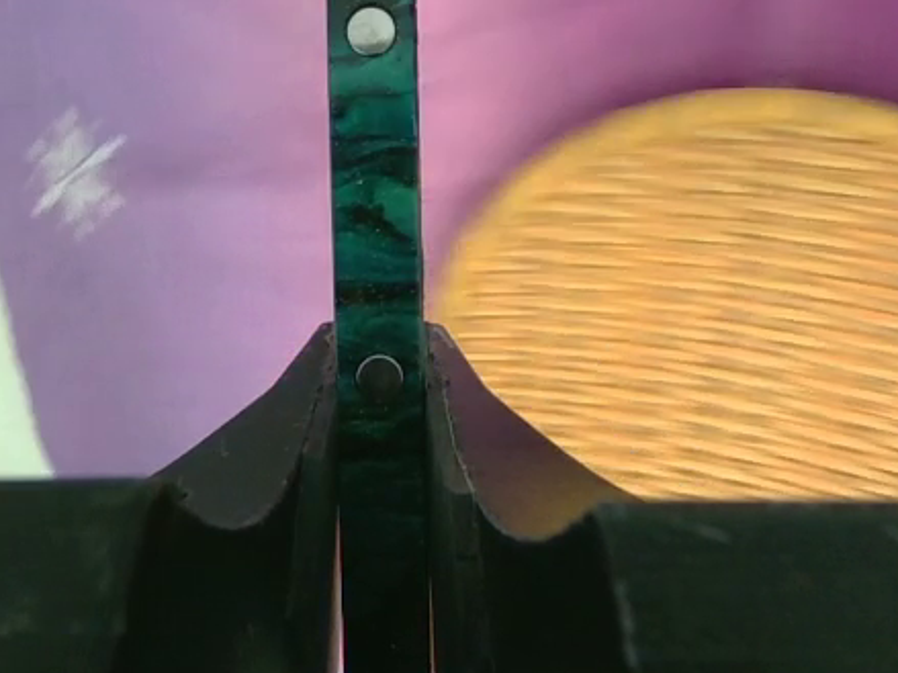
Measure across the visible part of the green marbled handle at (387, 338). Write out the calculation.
Physical span ≈ 1.1 cm
Edges: (337, 340), (423, 338)
Span in pixels = √((423 − 337)² + (340 − 338)²) = 86 px
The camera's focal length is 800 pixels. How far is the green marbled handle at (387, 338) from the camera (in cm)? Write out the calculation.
Distance from the camera = focal length × physical span ÷ span in pixels = 800 × 1.1 ÷ 86 = 10.2 cm
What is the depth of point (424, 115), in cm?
24.3
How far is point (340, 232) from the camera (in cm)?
10.2
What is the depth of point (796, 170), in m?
0.204
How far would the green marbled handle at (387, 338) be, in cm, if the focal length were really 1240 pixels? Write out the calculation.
Distance from the camera = focal length × physical span ÷ span in pixels = 1240 × 1.1 ÷ 86 = 15.9 cm
